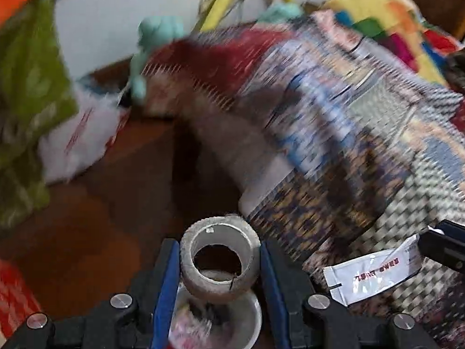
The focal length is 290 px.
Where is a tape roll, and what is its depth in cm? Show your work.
Position in the image: (229, 231)
Edge pixels: (220, 216), (220, 303)
Apparent size = 303 − 216 = 87 px
True size ≈ 3.7 cm
Depth = focal length × true size ÷ apparent size = 290 × 3.7 ÷ 87 = 12.3 cm
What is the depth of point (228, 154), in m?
0.512
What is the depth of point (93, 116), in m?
0.754
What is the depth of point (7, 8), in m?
0.220
